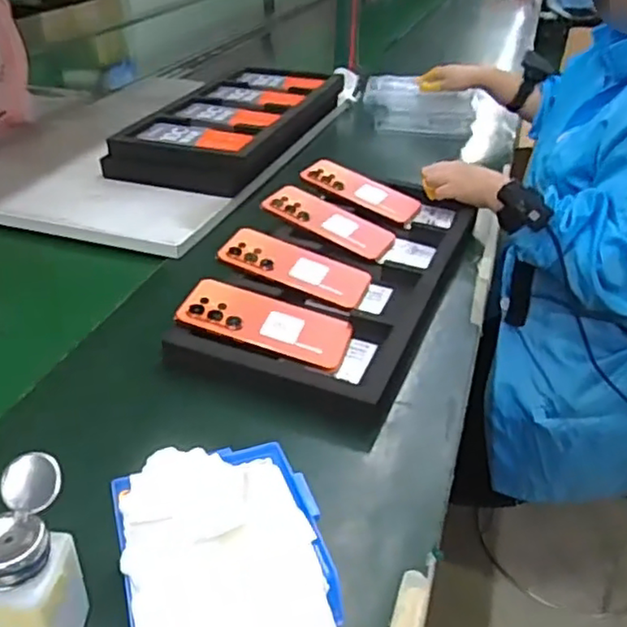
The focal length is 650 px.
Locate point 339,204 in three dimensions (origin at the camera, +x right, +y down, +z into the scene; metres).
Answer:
(0.035, -0.147, 0.876)

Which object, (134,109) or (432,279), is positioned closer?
(432,279)

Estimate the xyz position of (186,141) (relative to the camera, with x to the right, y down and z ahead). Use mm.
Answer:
(-182, -246, 929)

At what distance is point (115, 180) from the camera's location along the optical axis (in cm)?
93.0

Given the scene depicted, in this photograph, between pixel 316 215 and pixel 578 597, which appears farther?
pixel 578 597

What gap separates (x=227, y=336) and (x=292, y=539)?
10.34 inches

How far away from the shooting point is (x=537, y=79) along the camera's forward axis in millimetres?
1105

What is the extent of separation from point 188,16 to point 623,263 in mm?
2415

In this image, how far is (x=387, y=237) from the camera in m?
0.823

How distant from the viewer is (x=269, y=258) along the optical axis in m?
0.730

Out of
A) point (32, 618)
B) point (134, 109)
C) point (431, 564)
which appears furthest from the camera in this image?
point (134, 109)

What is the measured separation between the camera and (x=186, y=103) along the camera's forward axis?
1.044 metres

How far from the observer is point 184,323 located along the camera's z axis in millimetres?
633

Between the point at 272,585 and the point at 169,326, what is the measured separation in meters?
0.310

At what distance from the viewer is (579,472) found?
3.157 ft

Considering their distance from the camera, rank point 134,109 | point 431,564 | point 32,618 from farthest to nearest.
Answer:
point 134,109, point 431,564, point 32,618

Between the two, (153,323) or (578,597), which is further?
(578,597)

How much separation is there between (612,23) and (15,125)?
932 mm

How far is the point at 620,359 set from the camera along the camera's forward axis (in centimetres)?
86.8

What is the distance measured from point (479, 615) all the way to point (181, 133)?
952mm

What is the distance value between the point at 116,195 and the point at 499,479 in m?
0.727

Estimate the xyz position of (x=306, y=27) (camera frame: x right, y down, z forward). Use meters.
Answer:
(-0.029, -1.189, 2.695)

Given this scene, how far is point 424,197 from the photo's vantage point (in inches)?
35.86
